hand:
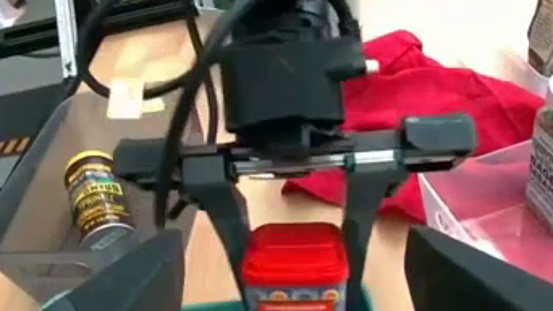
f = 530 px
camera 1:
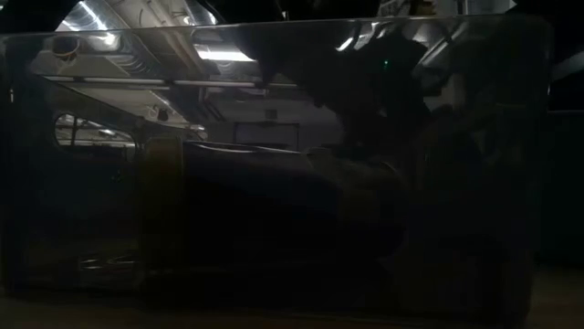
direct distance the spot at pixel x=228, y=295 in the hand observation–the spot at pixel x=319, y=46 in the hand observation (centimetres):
23.4
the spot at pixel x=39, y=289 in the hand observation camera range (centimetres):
38.2
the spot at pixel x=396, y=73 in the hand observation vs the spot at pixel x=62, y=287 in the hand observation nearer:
spot at pixel x=62, y=287 in the hand observation
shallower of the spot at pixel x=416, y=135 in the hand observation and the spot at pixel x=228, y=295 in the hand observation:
spot at pixel x=416, y=135 in the hand observation
